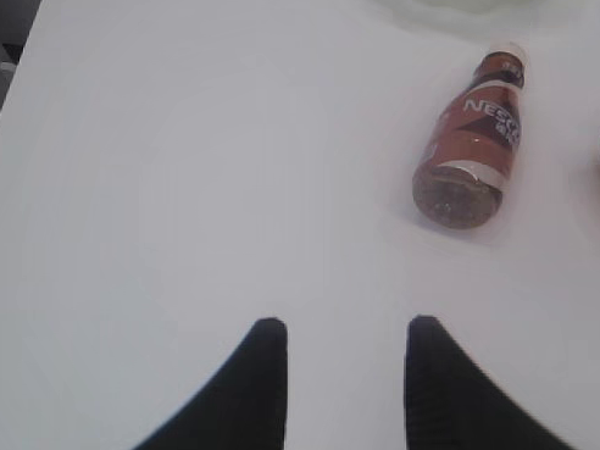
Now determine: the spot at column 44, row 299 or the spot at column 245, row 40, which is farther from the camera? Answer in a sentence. Between the spot at column 44, row 299 and the spot at column 245, row 40, the object deeper in the scene is the spot at column 245, row 40.
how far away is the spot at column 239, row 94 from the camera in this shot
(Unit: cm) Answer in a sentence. The distance between the camera and the spot at column 239, row 94 comes out to 50.1 centimeters.
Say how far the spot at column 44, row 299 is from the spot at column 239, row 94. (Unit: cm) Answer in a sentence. Between the spot at column 44, row 299 and the spot at column 239, row 94, the distance is 21.7 centimeters.
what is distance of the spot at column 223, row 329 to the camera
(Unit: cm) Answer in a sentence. The estimated depth of the spot at column 223, row 329 from the camera is 38.2 centimeters.
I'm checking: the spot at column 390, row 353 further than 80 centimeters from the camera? No.
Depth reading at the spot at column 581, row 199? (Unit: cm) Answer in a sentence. The spot at column 581, row 199 has a depth from the camera of 41.2 centimeters.
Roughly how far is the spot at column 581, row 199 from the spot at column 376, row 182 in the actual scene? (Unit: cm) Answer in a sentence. Measured point to point, the spot at column 581, row 199 and the spot at column 376, row 182 are 14.4 centimeters apart.
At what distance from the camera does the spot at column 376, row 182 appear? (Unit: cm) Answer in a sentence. From the viewpoint of this photo, the spot at column 376, row 182 is 43.7 centimeters away.
